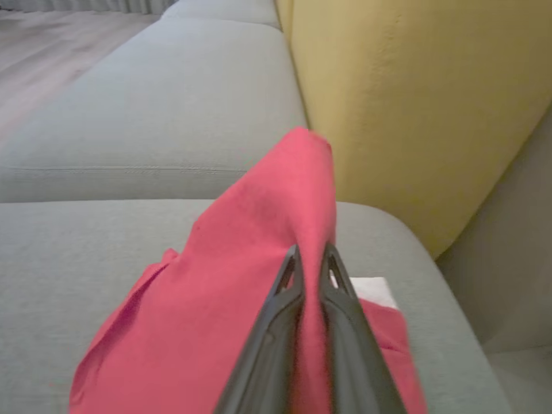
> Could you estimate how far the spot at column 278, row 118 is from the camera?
Approximately 59.3 centimetres
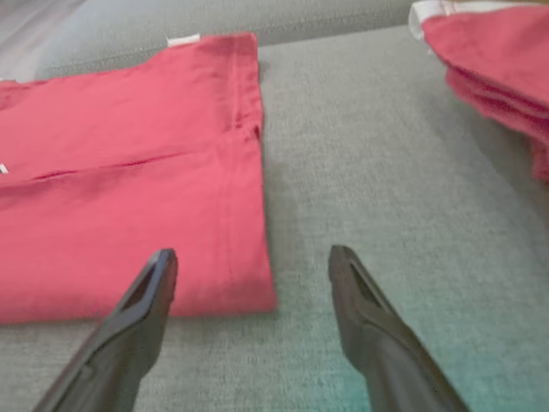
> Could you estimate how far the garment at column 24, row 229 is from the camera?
Approximately 15.7 centimetres
